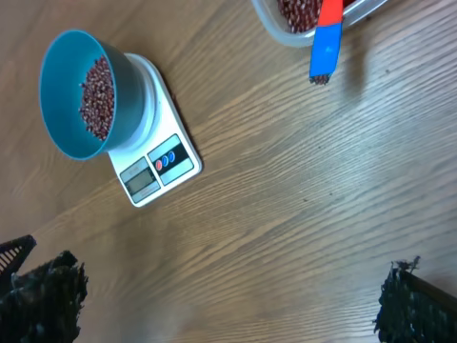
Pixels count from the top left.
Seen from the wrist camera, the bowl at pixel (76,48) is offset from the fingertips by 8.8 inches left.
The distance separating the scale at pixel (156,162) from the fingertips is 15.0 inches.
The camera sees the bowl at pixel (76,48) at a depth of 16.7 inches.
